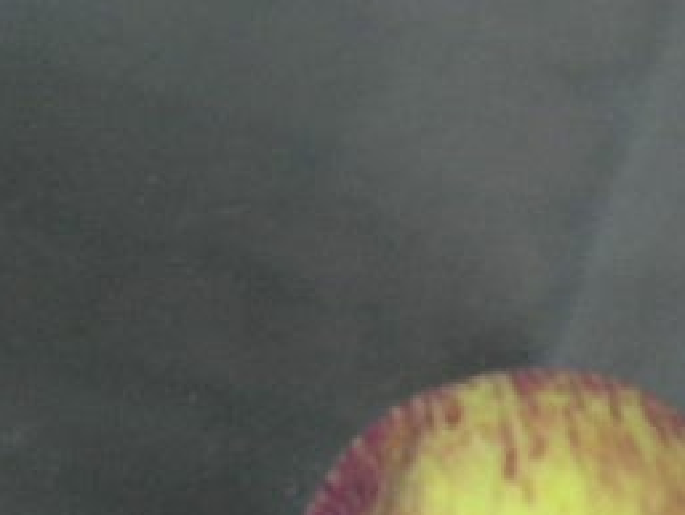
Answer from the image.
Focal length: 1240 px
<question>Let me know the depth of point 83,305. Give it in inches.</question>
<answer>6.9</answer>
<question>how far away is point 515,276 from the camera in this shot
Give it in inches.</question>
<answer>6.8</answer>
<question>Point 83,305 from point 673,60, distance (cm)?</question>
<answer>8.9</answer>
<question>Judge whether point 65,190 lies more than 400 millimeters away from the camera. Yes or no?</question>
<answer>no</answer>
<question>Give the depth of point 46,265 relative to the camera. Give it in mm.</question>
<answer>175</answer>
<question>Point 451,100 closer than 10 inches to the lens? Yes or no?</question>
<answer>yes</answer>
